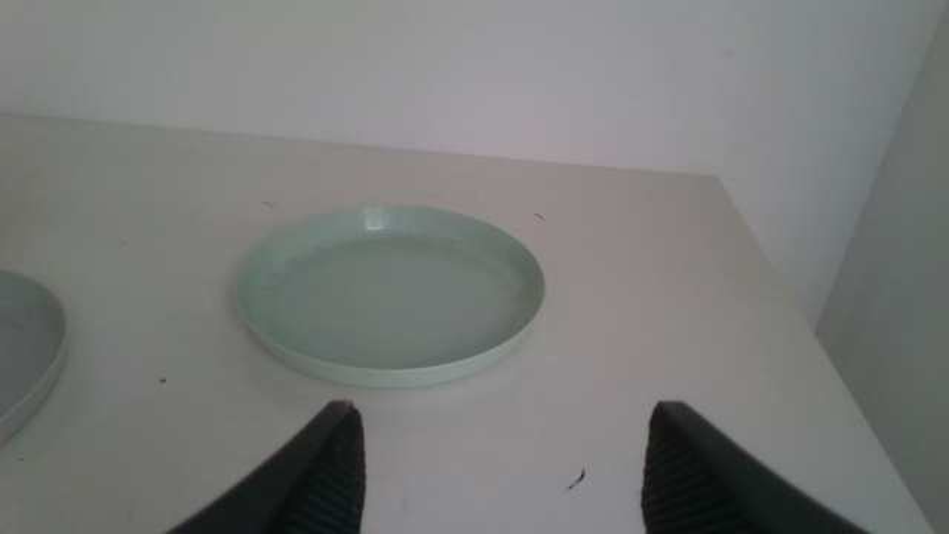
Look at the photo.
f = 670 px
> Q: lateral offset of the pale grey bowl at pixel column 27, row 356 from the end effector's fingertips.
237 millimeters left or so.
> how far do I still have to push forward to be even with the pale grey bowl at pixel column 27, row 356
Roughly 207 millimeters ahead of the tips.
